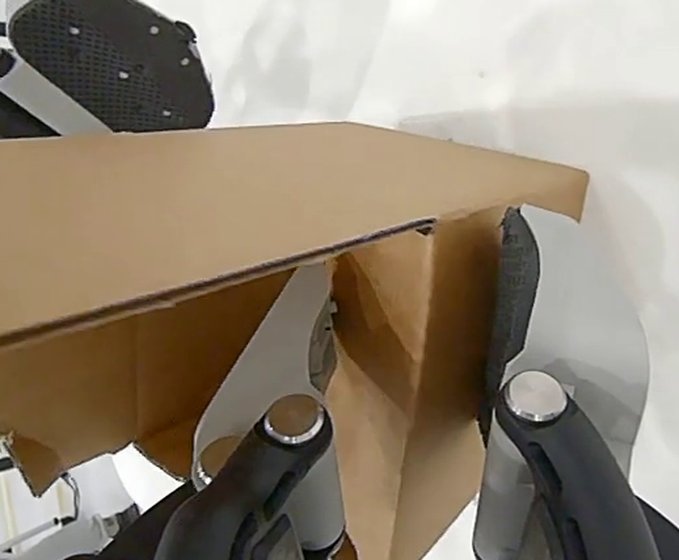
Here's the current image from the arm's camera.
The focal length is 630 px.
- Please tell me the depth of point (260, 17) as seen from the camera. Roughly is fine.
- Around 0.27 m.
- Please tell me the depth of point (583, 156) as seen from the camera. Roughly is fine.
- Around 0.16 m.
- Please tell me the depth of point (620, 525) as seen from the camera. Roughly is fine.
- Around 0.07 m.
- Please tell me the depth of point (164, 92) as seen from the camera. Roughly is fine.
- Around 0.20 m.
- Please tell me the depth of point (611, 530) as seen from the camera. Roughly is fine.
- Around 0.07 m.
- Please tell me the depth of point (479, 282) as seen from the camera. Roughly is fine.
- Around 0.12 m.
